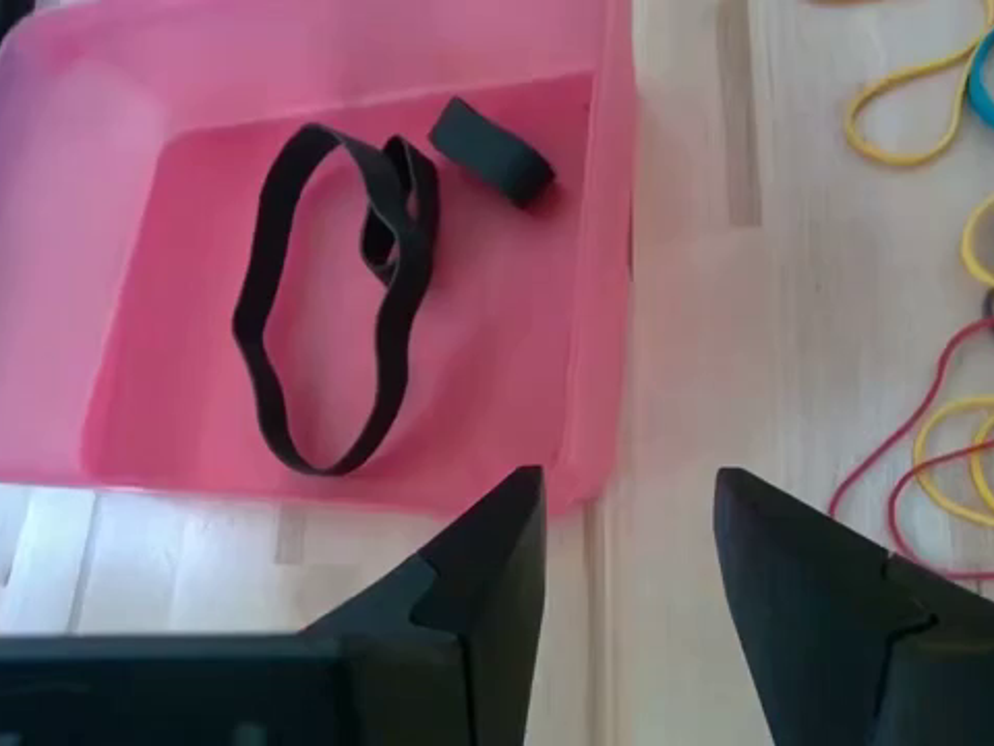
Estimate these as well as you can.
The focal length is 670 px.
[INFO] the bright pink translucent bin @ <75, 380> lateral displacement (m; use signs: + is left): +0.222
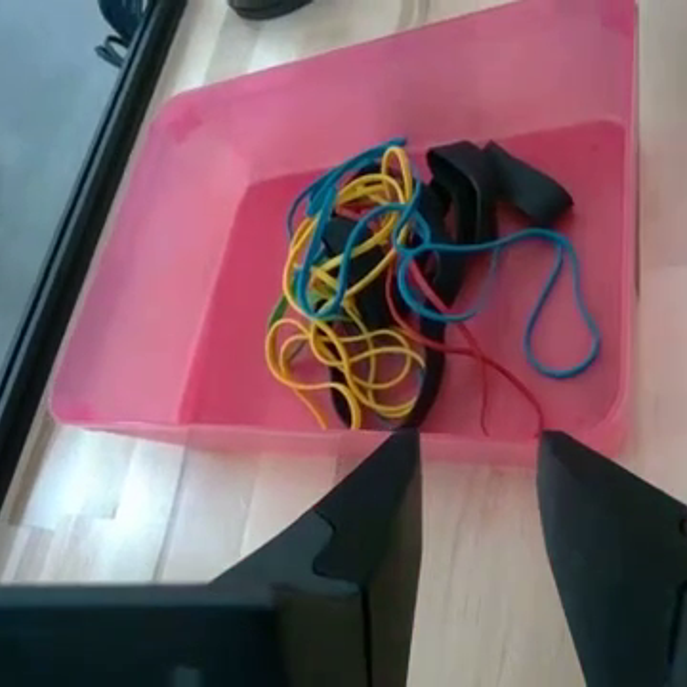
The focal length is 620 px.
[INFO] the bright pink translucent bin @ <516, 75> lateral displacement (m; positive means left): -0.030
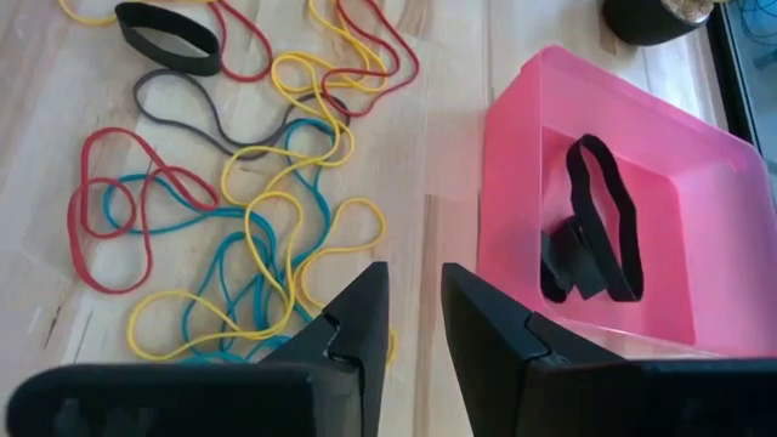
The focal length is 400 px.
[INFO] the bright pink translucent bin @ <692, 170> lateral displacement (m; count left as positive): -0.282
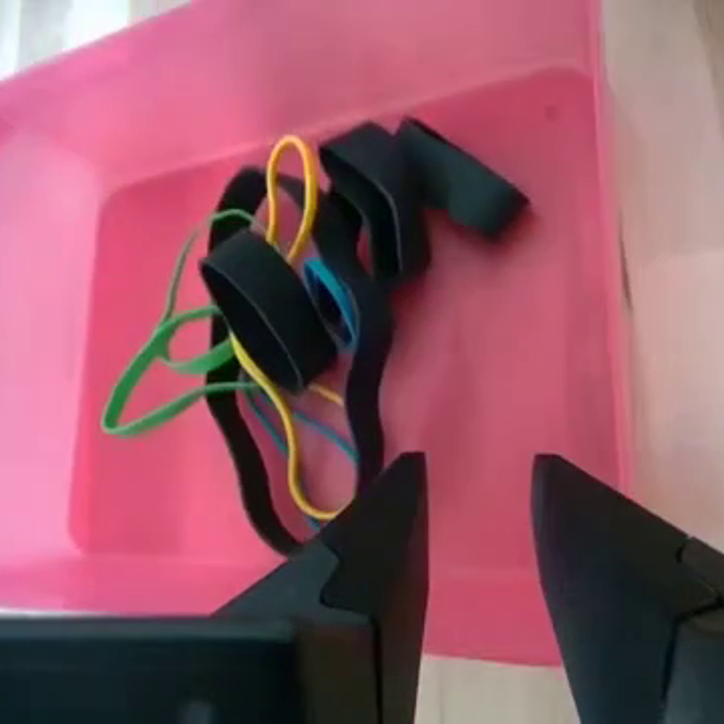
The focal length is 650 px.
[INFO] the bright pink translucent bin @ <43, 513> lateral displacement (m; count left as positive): +0.167
